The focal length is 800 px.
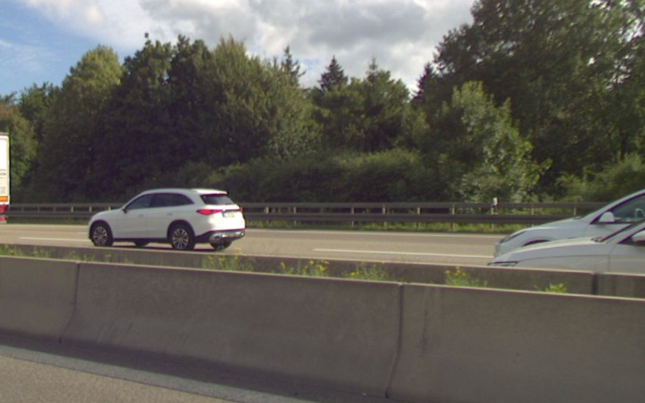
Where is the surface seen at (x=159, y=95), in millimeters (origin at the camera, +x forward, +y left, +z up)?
(45995, 9554, 6049)

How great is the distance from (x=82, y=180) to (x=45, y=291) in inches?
1701

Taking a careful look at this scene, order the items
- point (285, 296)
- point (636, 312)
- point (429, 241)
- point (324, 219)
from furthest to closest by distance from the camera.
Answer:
point (324, 219) → point (429, 241) → point (285, 296) → point (636, 312)

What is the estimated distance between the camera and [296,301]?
6.51m

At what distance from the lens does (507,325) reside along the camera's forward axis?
5.76 metres

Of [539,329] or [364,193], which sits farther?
[364,193]

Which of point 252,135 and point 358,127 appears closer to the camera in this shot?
point 252,135

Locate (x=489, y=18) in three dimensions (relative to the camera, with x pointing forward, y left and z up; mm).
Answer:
(46607, -8912, 9817)

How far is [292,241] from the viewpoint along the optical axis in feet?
85.9

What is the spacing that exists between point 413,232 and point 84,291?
2357 cm

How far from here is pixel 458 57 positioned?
4850 cm

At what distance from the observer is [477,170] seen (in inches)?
1458

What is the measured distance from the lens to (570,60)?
4653 cm

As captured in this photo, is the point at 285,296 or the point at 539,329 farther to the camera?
the point at 285,296

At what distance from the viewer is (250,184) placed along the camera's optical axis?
136 ft

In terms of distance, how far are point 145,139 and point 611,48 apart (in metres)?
25.3

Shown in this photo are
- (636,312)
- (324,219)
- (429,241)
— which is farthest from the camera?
(324,219)

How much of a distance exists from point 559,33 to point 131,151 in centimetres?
2389

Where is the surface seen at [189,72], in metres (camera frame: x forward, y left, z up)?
(48.07, 8.15, 7.73)

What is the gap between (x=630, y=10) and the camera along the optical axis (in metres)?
47.7

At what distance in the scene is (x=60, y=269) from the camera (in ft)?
26.1

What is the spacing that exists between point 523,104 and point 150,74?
2057 centimetres

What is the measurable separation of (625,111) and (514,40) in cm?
674
